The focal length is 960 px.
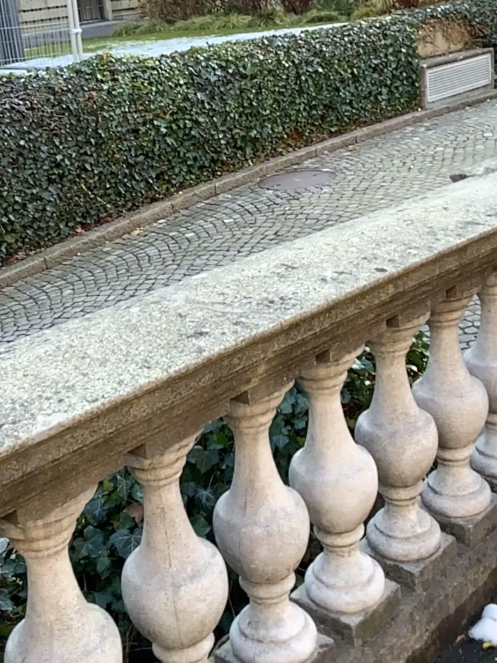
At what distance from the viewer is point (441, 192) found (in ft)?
8.09

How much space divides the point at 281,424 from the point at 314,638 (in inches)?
26.9

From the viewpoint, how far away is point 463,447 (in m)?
2.58

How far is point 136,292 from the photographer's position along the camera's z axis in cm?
180

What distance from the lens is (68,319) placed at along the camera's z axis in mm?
1682

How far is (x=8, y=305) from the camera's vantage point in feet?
5.93

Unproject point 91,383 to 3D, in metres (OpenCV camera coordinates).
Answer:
(-0.23, 0.08, 1.43)

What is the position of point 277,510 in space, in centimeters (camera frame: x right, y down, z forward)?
(6, 36, 197)

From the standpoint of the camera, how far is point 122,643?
2014 mm

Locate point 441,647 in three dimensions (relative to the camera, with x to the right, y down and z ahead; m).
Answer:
(0.47, 0.77, 2.46)

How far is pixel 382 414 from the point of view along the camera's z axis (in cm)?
229

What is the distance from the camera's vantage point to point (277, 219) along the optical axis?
2.30 meters

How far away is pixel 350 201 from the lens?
2443mm

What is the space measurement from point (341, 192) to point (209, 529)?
0.94 metres
